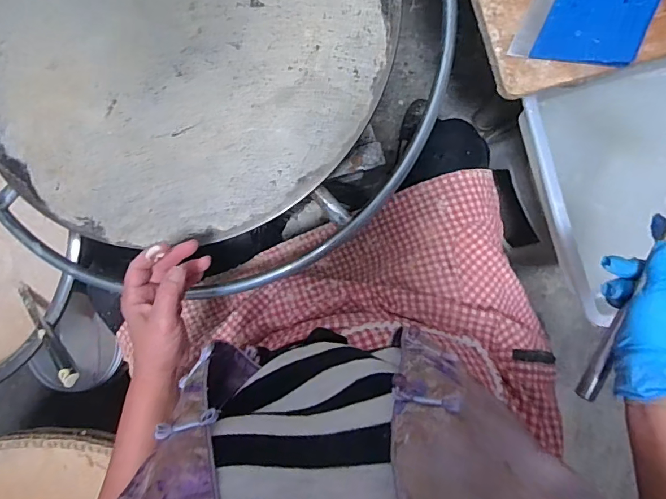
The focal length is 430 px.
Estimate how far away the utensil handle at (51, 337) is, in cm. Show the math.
Endpoints: (25, 284), (73, 387)
Physical size ≈ 19.1 cm
Size in the image = √((73 − 25)² + (387 − 284)²) = 114 px
Distance = focal length × physical size ÷ size in the image = 430 × 19.1 ÷ 114 = 72.0 cm
